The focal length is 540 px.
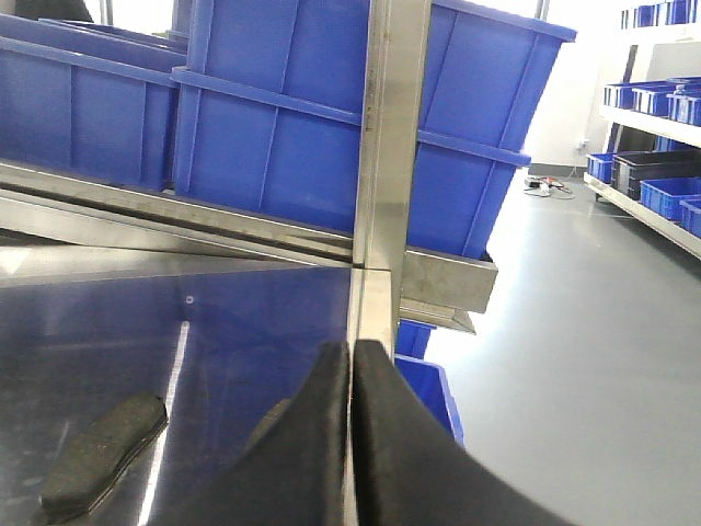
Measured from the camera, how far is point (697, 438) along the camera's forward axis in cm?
179.5

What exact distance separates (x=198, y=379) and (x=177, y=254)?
0.275 metres

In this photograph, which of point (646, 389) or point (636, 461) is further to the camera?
point (646, 389)

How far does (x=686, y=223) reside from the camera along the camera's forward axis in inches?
127.28

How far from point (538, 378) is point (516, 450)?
46.0cm

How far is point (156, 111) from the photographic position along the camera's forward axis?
74.7 centimetres

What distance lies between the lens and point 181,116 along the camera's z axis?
2.345ft

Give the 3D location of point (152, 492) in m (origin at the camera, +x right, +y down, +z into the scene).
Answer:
(-0.115, 0.144, 0.318)

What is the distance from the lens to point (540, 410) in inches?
74.78

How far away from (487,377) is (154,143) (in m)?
1.656

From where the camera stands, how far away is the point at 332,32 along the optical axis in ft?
2.201

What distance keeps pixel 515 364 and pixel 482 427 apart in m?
0.460

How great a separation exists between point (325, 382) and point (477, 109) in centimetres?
65.9

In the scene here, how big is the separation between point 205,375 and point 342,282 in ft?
0.754

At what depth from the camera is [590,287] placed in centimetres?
294.2

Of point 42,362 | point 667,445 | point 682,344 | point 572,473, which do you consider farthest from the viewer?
point 682,344

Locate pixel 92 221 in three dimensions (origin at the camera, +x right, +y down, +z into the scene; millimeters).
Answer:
(-315, -29, 666)

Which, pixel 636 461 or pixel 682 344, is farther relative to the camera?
pixel 682 344

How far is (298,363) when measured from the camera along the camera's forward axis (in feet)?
1.502

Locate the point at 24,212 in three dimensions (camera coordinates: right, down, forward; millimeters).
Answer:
(-397, -41, 666)

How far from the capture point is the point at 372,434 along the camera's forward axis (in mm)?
83

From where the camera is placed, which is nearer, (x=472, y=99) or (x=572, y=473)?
(x=472, y=99)

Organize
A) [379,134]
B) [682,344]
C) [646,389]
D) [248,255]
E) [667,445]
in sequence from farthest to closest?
[682,344] > [646,389] > [667,445] > [248,255] > [379,134]
